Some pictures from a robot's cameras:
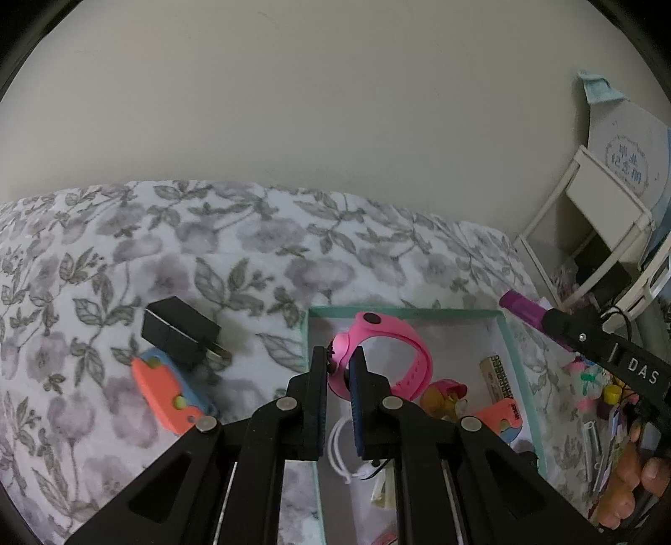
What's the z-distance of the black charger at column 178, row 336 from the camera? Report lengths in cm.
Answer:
15.1cm.
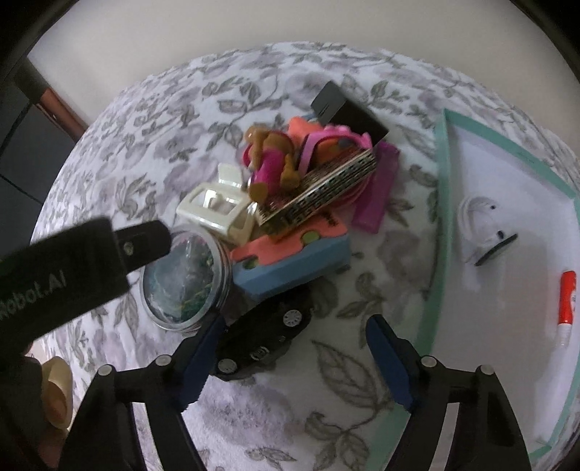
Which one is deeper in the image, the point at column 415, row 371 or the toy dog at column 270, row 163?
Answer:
The toy dog at column 270, row 163.
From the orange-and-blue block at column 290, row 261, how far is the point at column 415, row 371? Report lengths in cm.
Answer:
8.1cm.
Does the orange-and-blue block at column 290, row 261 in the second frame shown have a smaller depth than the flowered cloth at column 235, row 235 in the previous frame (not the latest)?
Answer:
Yep.
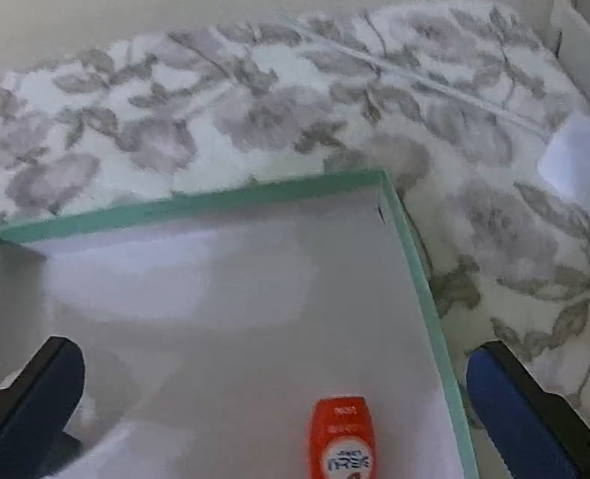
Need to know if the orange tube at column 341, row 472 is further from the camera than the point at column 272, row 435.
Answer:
Nope.
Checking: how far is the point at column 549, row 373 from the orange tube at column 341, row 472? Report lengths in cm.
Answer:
11.9cm.
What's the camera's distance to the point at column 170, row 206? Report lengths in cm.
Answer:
23.7cm.
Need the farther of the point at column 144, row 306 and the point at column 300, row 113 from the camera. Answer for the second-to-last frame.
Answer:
The point at column 300, row 113.
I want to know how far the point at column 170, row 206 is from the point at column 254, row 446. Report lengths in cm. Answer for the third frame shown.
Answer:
12.8cm.
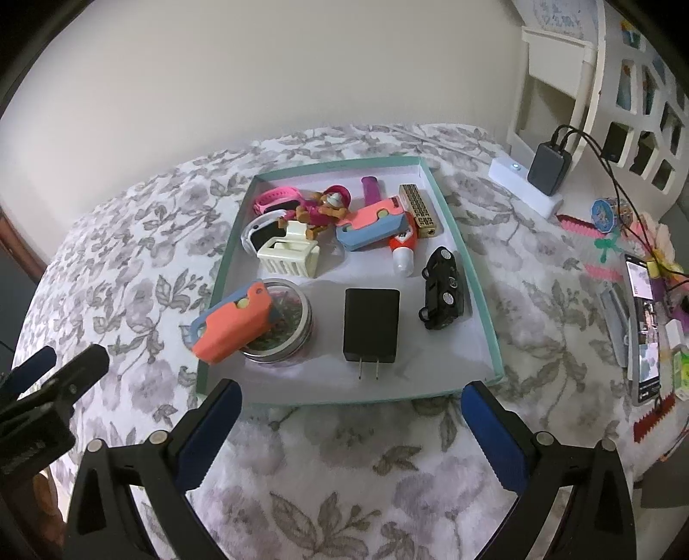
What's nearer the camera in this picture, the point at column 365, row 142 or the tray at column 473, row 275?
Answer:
The tray at column 473, row 275.
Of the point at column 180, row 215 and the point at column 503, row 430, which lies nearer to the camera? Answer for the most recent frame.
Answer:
The point at column 503, row 430.
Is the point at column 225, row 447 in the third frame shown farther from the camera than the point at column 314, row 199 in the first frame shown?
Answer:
Nope.
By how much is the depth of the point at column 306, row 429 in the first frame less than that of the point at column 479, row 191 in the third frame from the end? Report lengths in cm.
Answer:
7.0cm.
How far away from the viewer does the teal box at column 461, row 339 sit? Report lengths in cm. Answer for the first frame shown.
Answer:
25.6cm.
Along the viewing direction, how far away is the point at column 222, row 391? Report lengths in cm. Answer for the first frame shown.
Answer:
17.5cm.
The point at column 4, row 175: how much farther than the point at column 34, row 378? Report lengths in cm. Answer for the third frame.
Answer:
20.3cm.
